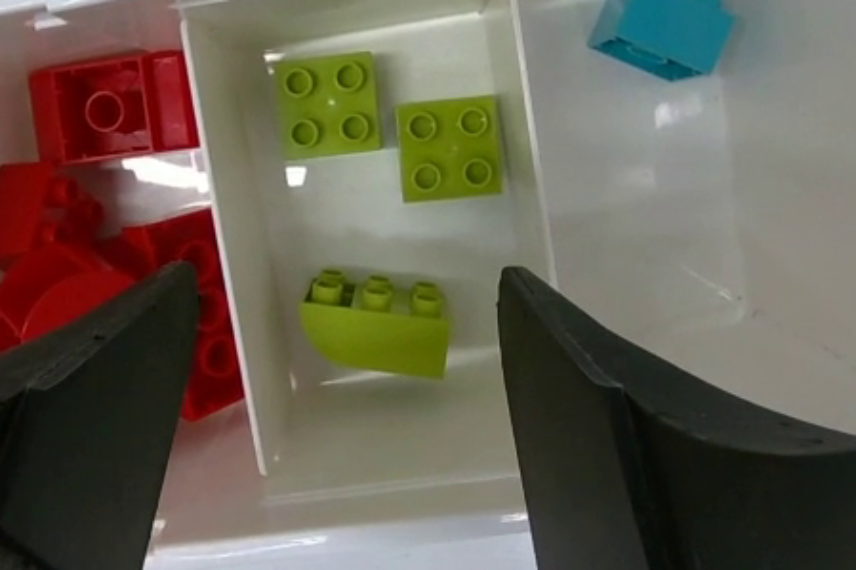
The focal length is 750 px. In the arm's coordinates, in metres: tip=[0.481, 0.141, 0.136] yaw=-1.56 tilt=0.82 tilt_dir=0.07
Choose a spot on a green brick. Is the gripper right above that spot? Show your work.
Green brick: at (328, 92)
Spot straight below the gripper: (376, 224)
Error right in the image ≈ -0.014 m
Error up in the image ≈ 0.044 m
Image right, in the arm's axes = (cos(yaw), sin(yaw)) = (cos(-1.56), sin(-1.56)) = (0.011, -1.000)
Image up, in the arm's axes = (-sin(yaw), cos(yaw)) = (1.000, 0.011)
Move = error right · image right + error up · image up = -0.014 · (0.011, -1.000) + 0.044 · (1.000, 0.011) = (0.044, 0.014) m
New position = tip + move = (0.481, 0.141) + (0.044, 0.014) = (0.525, 0.155) m
Distance to move = √(0.044² + 0.014²) = 0.046 m
Lined up (within 0.02 m)? 0.046 ≥ 0.02, so no
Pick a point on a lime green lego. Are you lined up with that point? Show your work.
Lime green lego: at (384, 326)
Spot straight below the gripper: (376, 224)
Error right in the image ≈ 0.005 m
Error up in the image ≈ -0.028 m
Image right, in the arm's axes = (cos(yaw), sin(yaw)) = (cos(-1.56), sin(-1.56)) = (0.011, -1.000)
Image up, in the arm's axes = (-sin(yaw), cos(yaw)) = (1.000, 0.011)
Move = error right · image right + error up · image up = 0.005 · (0.011, -1.000) + (-0.028) · (1.000, 0.011) = (-0.028, -0.005) m
New position = tip + move = (0.481, 0.141) + (-0.028, -0.005) = (0.453, 0.136) m
Distance to move = √((-0.028)² + (-0.005)²) = 0.028 m
Lined up (within 0.02 m)? 0.028 ≥ 0.02, so no
